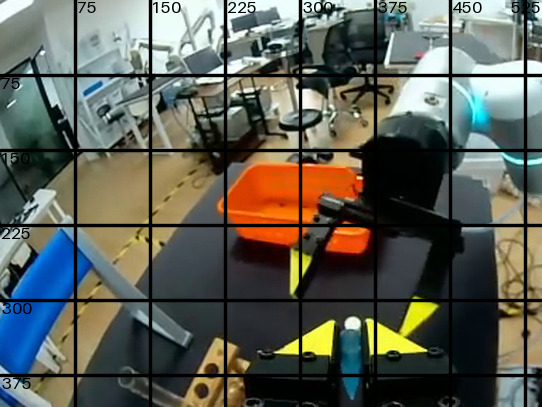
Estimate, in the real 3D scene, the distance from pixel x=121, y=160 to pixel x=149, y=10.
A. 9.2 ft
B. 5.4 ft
A.

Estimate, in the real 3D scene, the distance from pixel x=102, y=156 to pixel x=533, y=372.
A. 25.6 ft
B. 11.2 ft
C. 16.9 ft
C.

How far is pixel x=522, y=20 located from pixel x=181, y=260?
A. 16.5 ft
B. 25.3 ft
A.

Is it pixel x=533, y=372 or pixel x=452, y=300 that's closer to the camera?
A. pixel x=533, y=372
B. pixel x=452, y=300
B.

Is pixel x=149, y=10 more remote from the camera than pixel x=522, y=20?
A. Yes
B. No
A.

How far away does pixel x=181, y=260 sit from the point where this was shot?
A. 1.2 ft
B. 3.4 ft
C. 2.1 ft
C.

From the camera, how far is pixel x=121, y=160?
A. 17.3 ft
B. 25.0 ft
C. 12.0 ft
C.

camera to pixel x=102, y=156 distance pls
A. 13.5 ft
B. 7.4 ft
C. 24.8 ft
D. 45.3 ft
A.

